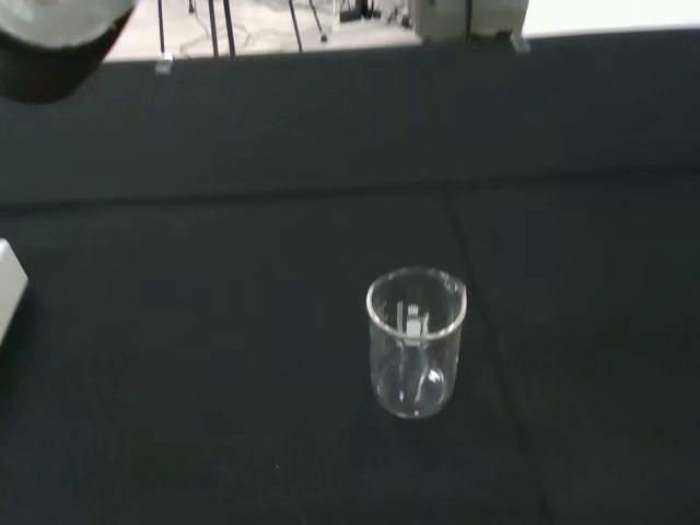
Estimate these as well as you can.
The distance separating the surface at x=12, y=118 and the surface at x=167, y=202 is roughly 26.8 cm.
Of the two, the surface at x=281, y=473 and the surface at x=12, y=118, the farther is the surface at x=12, y=118.
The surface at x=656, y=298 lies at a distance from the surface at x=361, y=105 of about 41.5 cm.
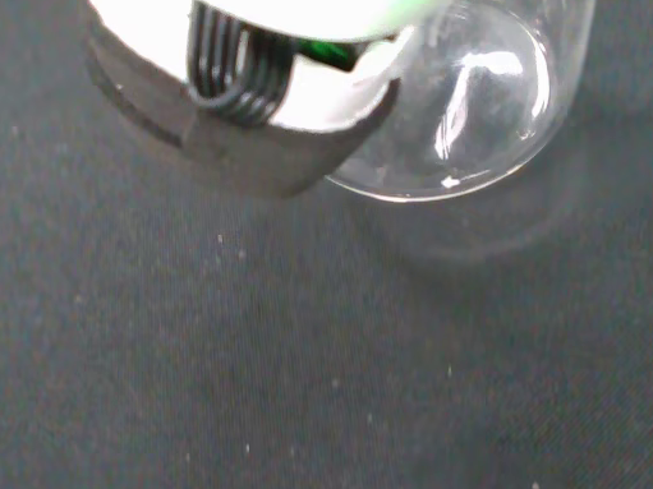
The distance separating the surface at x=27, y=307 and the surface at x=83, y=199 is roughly 2.9 cm.
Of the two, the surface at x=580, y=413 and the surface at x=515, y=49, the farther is the surface at x=515, y=49.
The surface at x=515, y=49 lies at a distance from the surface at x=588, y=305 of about 7.0 cm.
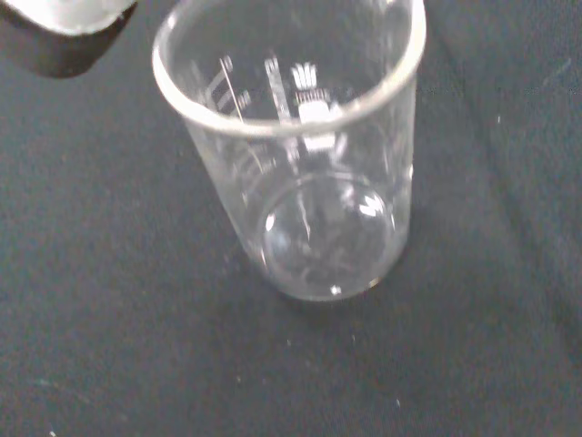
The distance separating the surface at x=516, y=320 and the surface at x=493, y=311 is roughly 0.7 cm.
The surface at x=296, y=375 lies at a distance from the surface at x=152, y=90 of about 16.1 cm.
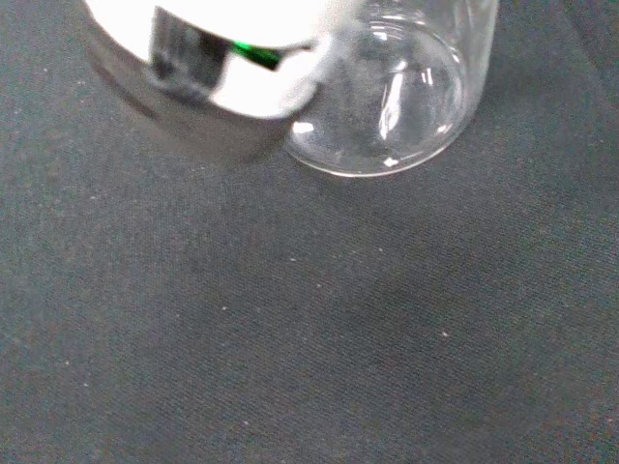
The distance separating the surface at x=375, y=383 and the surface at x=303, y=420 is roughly 1.8 cm.
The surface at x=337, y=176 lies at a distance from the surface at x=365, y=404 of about 6.1 cm.
